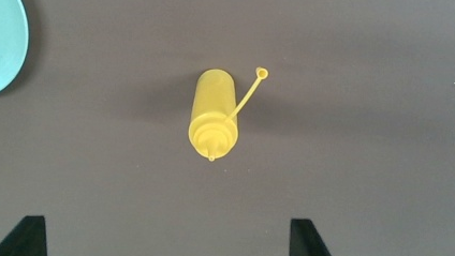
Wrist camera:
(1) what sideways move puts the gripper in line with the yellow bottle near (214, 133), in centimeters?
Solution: 2.7 right
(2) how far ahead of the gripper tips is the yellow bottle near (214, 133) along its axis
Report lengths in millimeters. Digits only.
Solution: 220
